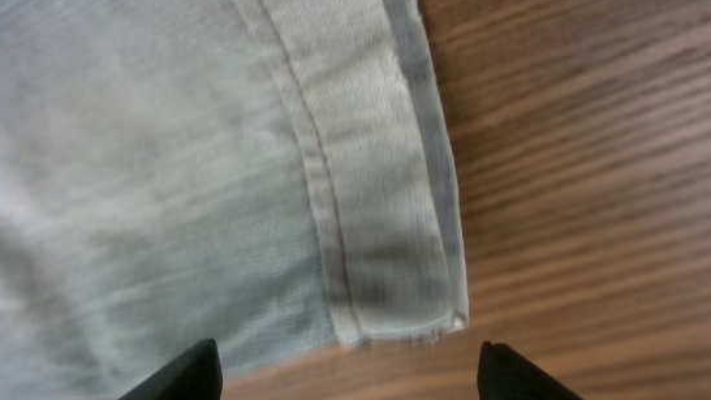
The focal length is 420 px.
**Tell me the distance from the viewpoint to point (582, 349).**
0.160 m

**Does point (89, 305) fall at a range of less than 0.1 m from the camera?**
No

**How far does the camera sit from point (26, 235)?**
0.157 m

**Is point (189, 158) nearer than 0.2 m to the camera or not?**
Yes

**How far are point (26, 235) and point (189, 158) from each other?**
0.080 m

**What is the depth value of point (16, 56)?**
0.119 m

